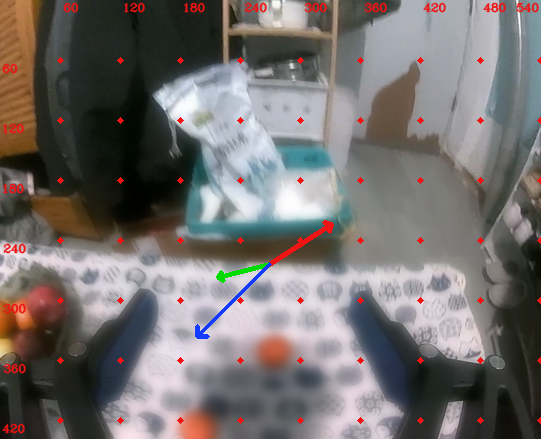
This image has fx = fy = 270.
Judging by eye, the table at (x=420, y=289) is 0.395 meters from the camera.
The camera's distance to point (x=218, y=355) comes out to 0.333 meters.
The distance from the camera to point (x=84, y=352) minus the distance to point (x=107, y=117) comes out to -0.424 meters.
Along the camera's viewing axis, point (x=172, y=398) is 0.279 meters out.
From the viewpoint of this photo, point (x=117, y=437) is 0.215 meters away.
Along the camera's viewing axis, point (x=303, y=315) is 0.379 meters out.
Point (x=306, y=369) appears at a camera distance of 0.327 meters.
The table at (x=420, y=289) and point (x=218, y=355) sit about 0.334 meters from each other.
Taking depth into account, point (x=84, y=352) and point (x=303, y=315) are 0.348 meters apart.
